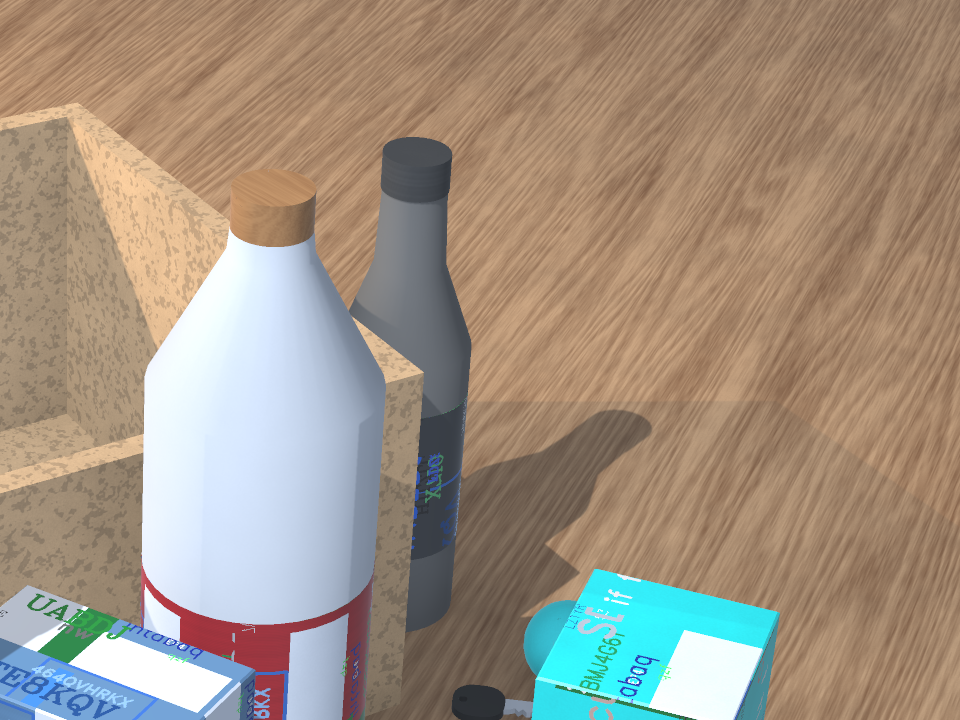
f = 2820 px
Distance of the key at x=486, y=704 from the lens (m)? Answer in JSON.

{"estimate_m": 1.25}

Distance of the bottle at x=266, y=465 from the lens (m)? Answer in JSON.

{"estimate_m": 1.00}

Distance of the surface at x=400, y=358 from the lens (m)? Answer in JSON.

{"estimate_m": 1.18}

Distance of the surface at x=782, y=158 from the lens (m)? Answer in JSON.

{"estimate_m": 1.79}

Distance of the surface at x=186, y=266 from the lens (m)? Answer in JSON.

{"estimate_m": 1.30}

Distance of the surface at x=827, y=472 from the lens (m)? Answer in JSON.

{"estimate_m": 1.45}

